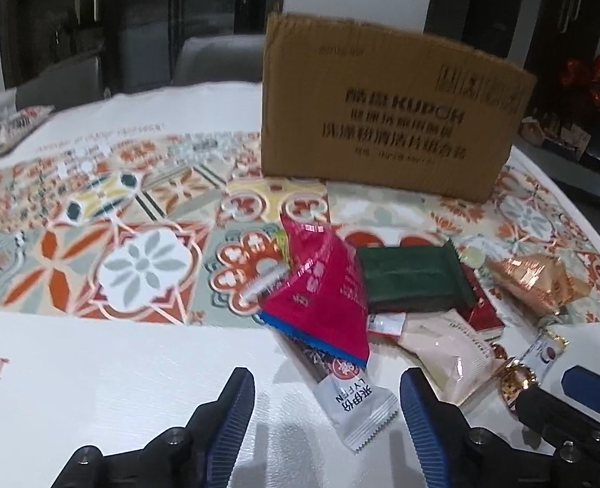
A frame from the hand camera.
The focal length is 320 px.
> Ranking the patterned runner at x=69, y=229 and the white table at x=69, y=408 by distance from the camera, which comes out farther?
The patterned runner
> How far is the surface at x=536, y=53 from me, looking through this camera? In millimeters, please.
~1606 millimeters
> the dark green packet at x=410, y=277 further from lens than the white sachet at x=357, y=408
Yes
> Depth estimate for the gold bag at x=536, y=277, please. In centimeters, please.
~17.4 centimeters
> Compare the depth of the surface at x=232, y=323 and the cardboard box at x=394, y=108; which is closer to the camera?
The surface at x=232, y=323
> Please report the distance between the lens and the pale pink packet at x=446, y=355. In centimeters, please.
~14.2 centimeters
